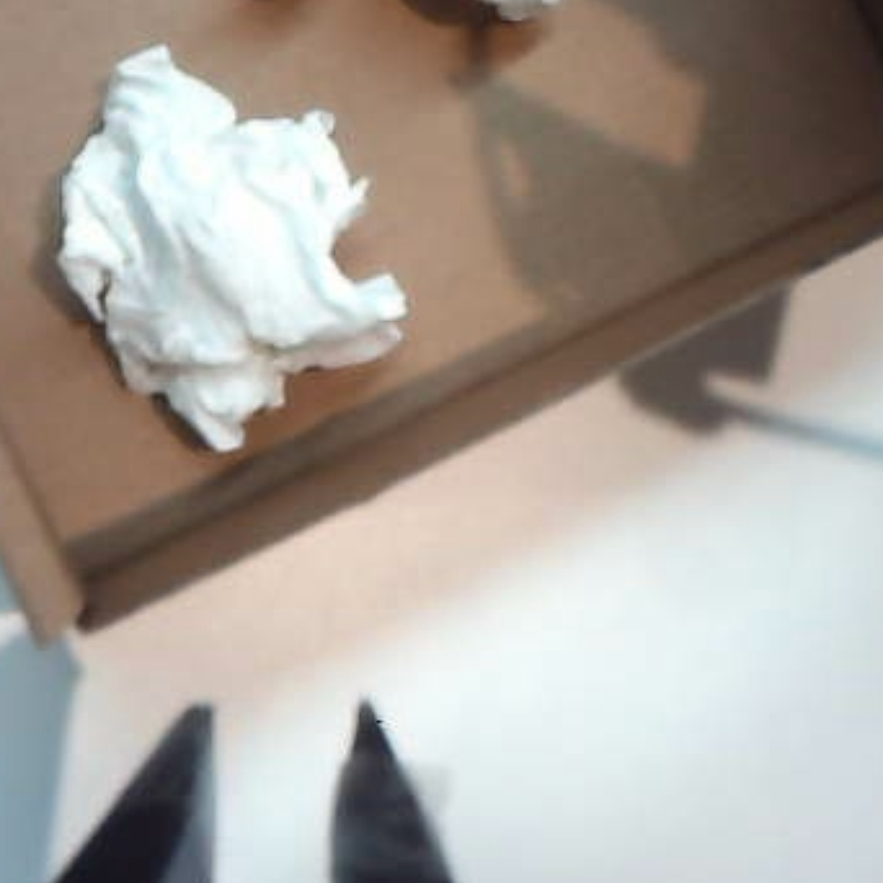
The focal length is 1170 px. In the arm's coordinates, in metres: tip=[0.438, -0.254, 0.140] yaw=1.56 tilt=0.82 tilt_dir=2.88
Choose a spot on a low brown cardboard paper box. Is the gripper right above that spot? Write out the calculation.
Low brown cardboard paper box: pixel (827, 19)
Where the gripper would land: (173, 684)
Error right in the image ≈ 0.127 m
Error up in the image ≈ 0.134 m
Image right, in the arm's axes = (cos(yaw), sin(yaw)) = (cos(1.56), sin(1.56)) = (0.011, 1.000)
Image up, in the arm's axes = (-sin(yaw), cos(yaw)) = (-1.000, 0.011)
Move = error right × image right + error up × image up = 0.127 × (0.011, 1.000) + 0.134 × (-1.000, 0.011) = (-0.133, 0.128) m
Target = tip + move = (0.438, -0.254) + (-0.133, 0.128) = (0.305, -0.126) m
Distance to move = √((-0.133)² + 0.128²) = 0.185 m
Lined up (within 0.02 m)? 0.185 ≥ 0.02, so no
